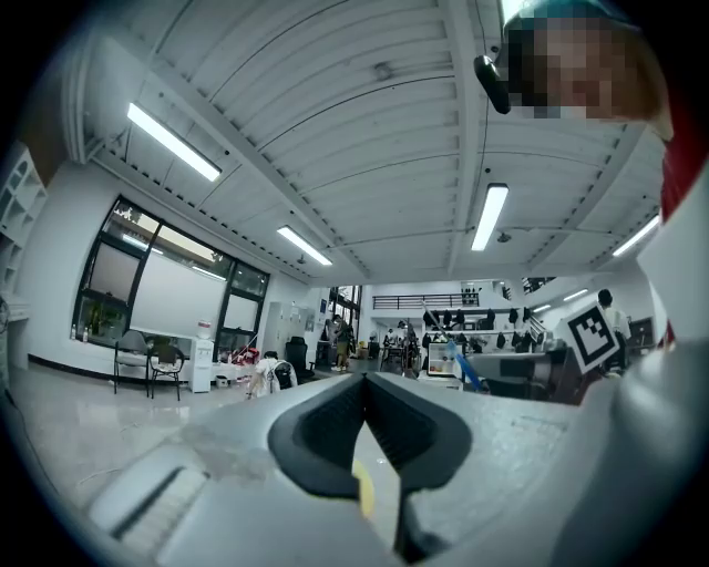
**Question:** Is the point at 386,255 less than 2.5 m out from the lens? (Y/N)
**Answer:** N

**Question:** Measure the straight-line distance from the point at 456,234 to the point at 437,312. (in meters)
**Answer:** 1.38 m

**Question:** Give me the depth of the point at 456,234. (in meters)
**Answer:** 2.03 m

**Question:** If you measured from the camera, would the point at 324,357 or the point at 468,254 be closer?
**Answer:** the point at 468,254

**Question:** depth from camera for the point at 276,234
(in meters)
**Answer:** 2.75 m

